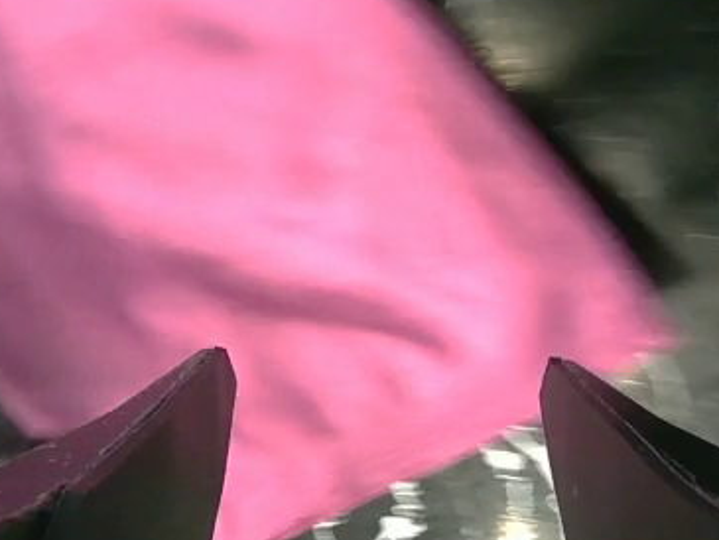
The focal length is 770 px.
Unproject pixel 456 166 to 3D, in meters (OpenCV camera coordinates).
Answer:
(0.023, -0.025, 0.186)

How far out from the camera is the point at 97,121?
0.236 meters

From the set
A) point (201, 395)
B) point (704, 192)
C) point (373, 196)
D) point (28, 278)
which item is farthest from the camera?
point (28, 278)

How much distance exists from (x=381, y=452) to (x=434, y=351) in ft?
0.154

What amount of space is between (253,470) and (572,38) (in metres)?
0.187

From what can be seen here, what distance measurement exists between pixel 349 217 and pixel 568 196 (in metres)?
0.059

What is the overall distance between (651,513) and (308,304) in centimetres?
15.1

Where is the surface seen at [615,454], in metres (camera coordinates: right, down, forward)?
(0.034, 0.025, 0.101)

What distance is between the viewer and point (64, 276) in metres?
0.282

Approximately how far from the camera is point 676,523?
3.14 inches

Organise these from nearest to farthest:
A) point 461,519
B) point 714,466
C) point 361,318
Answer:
1. point 714,466
2. point 361,318
3. point 461,519

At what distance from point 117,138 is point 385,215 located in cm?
9.1

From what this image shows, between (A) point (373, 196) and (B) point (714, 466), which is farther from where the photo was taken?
(A) point (373, 196)

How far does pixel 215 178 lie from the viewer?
224mm

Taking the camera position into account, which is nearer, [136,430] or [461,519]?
[136,430]

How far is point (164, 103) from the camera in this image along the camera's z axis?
0.724 feet

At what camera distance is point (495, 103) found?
0.175 m

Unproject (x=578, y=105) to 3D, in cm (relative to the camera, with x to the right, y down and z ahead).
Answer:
(4.8, -3.6, 16.7)

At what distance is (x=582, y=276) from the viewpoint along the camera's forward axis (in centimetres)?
18.3

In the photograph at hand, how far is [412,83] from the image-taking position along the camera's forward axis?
0.182 metres

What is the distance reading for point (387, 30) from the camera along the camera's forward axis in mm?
180

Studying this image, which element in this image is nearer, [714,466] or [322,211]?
[714,466]

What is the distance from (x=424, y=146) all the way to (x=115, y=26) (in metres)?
0.096
